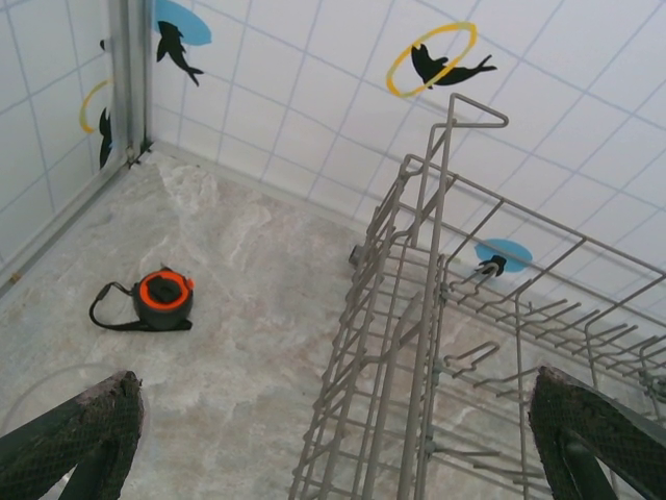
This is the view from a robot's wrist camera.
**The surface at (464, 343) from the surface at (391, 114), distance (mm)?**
304 millimetres.

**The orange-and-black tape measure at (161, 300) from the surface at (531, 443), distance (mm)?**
435 millimetres.

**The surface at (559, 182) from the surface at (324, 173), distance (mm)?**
310 millimetres.

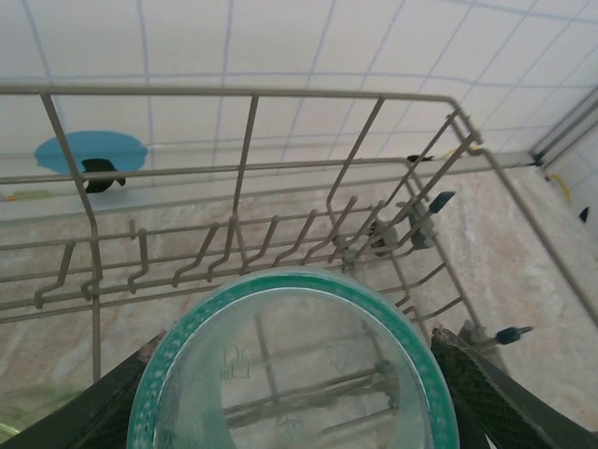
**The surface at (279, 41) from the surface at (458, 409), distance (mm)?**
292 millimetres.

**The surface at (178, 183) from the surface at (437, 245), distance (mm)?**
261 millimetres.

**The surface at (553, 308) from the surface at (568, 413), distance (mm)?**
109 millimetres.

